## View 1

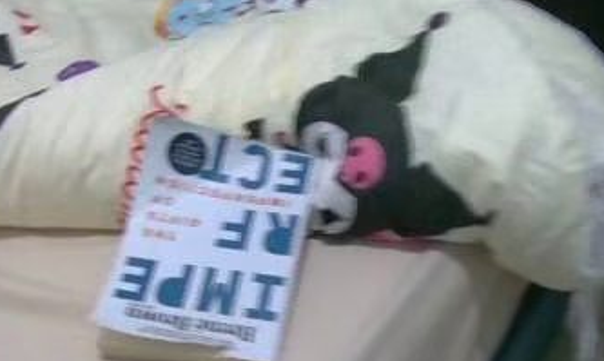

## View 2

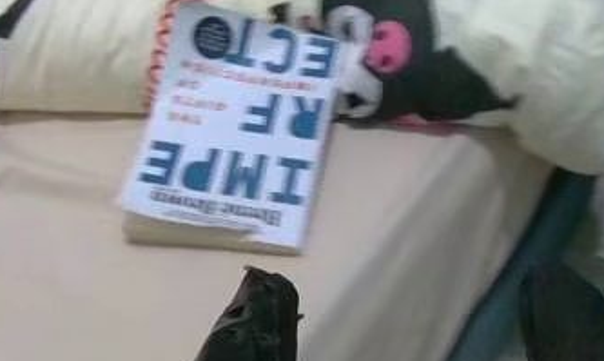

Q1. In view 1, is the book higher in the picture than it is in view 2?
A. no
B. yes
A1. A.

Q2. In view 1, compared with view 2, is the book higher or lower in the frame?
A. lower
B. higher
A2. A.

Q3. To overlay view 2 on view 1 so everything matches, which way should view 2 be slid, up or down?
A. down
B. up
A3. A.

